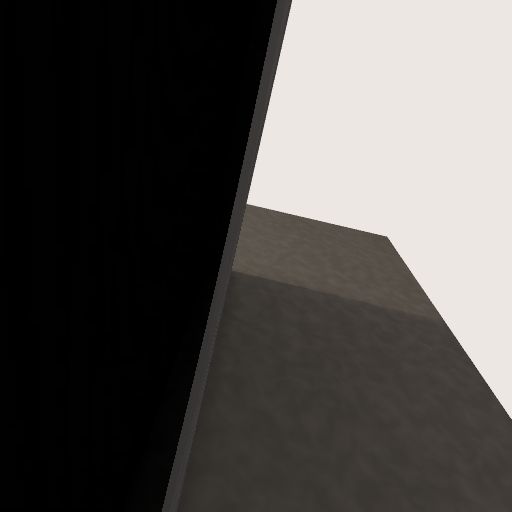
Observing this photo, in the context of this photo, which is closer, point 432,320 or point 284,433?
point 284,433

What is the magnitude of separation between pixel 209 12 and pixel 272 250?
114.0 cm

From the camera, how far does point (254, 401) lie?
2.607ft

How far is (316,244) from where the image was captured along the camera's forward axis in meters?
1.65

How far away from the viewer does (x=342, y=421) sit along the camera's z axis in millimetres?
800

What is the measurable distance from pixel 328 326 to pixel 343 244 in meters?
0.70

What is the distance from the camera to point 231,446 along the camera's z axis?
0.69 metres

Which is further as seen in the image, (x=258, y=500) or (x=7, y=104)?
(x=258, y=500)

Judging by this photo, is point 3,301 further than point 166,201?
No

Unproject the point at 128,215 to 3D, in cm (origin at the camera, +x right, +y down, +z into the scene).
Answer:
(-9.1, -2.9, 26.4)

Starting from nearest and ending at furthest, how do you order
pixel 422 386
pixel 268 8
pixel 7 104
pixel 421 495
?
pixel 7 104
pixel 421 495
pixel 268 8
pixel 422 386

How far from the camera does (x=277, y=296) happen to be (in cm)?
119.0

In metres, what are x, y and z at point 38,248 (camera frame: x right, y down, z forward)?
(-0.091, -0.003, 0.154)

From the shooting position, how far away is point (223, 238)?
1140 millimetres

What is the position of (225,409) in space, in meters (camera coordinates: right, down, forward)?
(-0.063, 0.317, 0.760)

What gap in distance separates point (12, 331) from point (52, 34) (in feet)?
0.37

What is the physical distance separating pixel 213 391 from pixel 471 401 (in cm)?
67.4

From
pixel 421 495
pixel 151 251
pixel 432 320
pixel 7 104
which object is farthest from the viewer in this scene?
pixel 432 320

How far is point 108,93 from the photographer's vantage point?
18.7 cm

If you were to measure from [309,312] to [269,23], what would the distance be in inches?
31.22

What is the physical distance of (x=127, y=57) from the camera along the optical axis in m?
0.20

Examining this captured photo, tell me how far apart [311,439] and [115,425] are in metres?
0.49

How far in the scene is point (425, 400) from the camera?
91.7 cm
